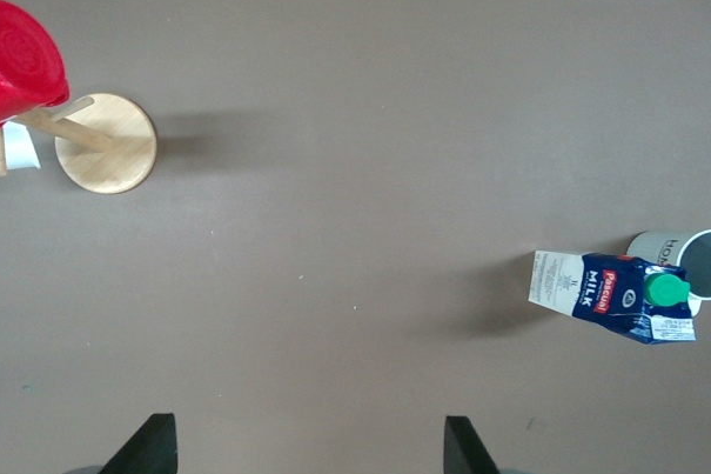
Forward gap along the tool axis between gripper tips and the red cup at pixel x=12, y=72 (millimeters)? approximately 153 millimeters
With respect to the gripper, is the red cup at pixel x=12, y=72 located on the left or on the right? left
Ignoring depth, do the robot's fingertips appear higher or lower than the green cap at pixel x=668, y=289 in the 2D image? lower
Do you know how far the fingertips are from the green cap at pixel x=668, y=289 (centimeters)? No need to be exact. approximately 41 centimeters
